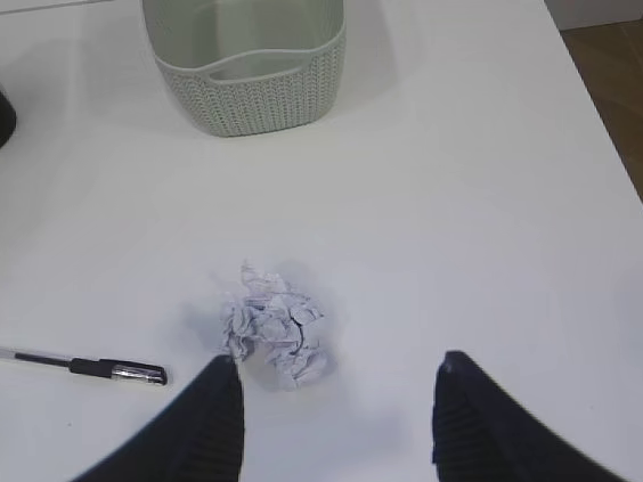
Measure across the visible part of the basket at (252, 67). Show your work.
Actual span ~ 13.6 cm
Edge pixels: (160, 68), (341, 68)
Span in pixels = 341 - 160 = 181 px
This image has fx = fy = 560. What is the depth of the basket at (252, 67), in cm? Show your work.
Distance from the camera = focal length * actual span / span in pixels = 560 * 13.6 / 181 = 42.1 cm
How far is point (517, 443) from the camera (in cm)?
8.2
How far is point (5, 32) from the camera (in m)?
0.559
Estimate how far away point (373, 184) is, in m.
0.459
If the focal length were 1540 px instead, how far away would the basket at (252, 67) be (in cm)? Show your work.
Distance from the camera = focal length * actual span / span in pixels = 1540 * 13.6 / 181 = 115.7 cm
